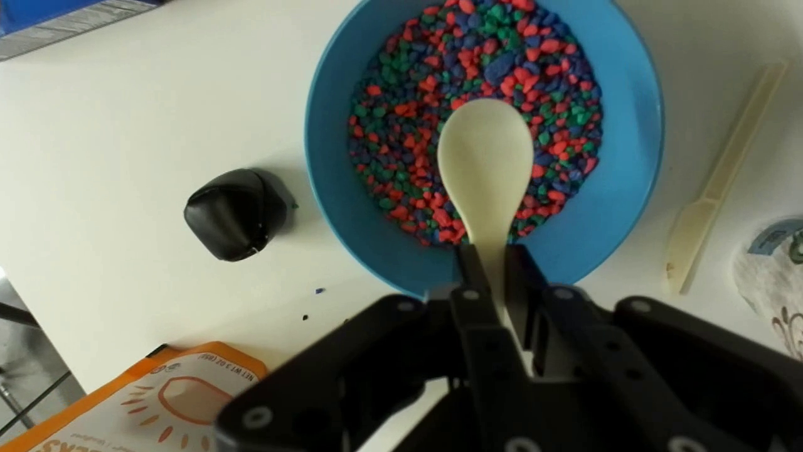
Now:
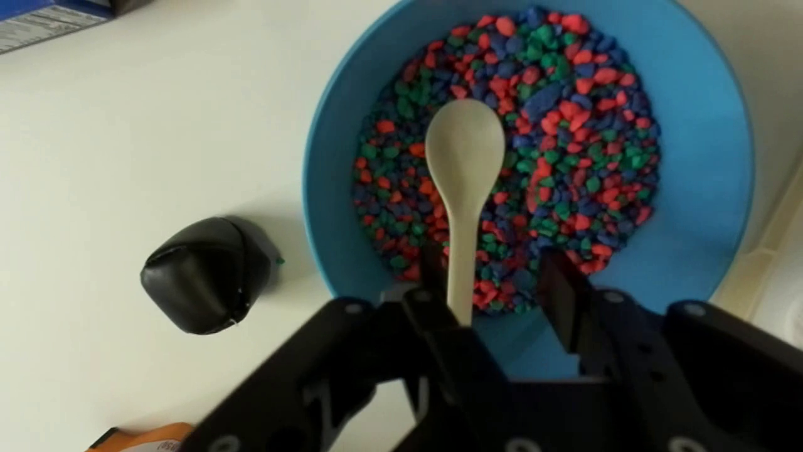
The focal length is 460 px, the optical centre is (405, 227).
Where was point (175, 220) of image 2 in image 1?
[211, 172]
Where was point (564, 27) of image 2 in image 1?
[514, 6]
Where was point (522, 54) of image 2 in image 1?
[482, 29]
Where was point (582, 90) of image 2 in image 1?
[531, 58]
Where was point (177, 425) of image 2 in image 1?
[213, 343]
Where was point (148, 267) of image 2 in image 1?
[189, 205]
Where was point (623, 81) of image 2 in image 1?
[567, 50]
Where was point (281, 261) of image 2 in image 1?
[295, 206]
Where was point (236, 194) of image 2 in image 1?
[259, 150]
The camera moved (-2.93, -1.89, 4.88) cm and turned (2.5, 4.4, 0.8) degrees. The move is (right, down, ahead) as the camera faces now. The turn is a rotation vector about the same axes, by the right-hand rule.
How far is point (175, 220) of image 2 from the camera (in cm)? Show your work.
Same point in image 1: (211, 172)
Lens distortion: small
Without the rotation = (211, 172) rotated by (-2.5, -4.4, -0.8) degrees = (168, 194)
Parallax in y = 194 - 220 = -26 px
Pixels from centre = 194 - 227 = -33 px
Depth = (focal length × move down - pixels from centre × move ahead) / parallax = (460 × (-1.89) - (-33) × 4.88) / (-26) = (-869.4 - (-161.04)) / (-26) = -708.36 / (-26) = 27.2 cm
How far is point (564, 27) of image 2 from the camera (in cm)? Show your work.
Same point in image 1: (514, 6)
Lens distortion: small
Without the rotation = (514, 6) rotated by (-2.5, -4.4, -0.8) degrees = (473, 32)
Parallax in x = 473 - 564 = -91 px
Pixels from centre = 473 - 405 = 68 px
Depth = (focal length × move right - pixels from centre × move ahead) / parallax = (460 × (-2.93) - 68 × 4.88) / (-91) = (-1347.8 - 331.84) / (-91) = -1679.64 / (-91) = 18.5 cm
